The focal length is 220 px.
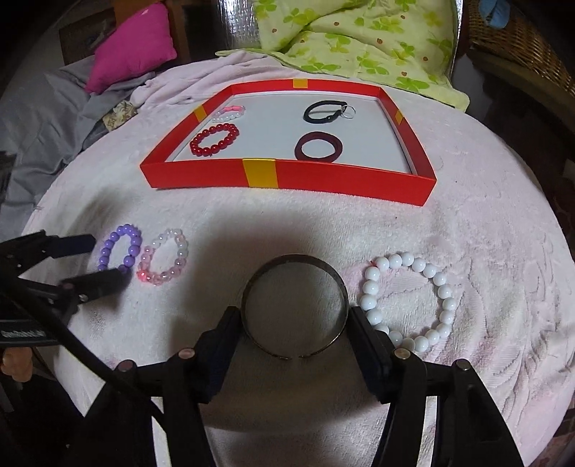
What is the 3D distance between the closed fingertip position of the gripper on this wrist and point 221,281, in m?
0.049

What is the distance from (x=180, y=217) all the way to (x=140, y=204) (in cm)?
6.6

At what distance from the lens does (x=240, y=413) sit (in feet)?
0.299

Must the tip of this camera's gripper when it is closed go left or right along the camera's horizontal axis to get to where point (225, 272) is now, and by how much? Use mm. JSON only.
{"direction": "left", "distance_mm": 43}

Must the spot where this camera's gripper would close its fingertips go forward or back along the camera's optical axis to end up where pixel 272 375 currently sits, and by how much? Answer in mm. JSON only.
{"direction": "back", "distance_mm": 26}

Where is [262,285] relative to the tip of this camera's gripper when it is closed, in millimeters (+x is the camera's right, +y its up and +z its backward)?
(-18, 17, -1)

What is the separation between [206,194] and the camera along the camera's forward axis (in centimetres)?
17.8

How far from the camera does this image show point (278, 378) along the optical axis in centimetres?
10.2

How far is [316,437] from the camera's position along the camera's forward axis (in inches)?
3.27

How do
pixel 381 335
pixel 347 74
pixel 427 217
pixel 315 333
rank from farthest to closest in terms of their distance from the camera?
pixel 347 74, pixel 427 217, pixel 315 333, pixel 381 335

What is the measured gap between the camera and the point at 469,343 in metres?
0.099

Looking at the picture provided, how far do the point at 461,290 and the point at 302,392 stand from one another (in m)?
0.125

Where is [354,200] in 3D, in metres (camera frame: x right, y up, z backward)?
(0.049, 0.040, -0.163)

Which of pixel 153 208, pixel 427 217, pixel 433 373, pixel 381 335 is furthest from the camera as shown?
pixel 153 208

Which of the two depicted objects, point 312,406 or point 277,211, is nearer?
point 312,406

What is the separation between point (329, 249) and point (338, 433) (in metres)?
0.112

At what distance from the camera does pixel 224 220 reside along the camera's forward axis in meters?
0.160

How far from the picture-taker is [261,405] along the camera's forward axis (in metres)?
0.094

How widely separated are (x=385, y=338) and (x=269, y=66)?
590 mm

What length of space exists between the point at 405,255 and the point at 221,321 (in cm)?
12.0

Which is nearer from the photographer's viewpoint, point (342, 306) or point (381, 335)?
point (381, 335)

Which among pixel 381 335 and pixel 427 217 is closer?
pixel 381 335

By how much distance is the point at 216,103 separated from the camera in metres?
0.275

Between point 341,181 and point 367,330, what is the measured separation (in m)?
0.110

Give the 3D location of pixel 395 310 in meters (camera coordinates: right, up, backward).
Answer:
(0.061, -0.034, -0.117)

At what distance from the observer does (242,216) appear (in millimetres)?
161

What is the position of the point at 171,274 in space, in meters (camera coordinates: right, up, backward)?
(-0.083, -0.015, -0.137)
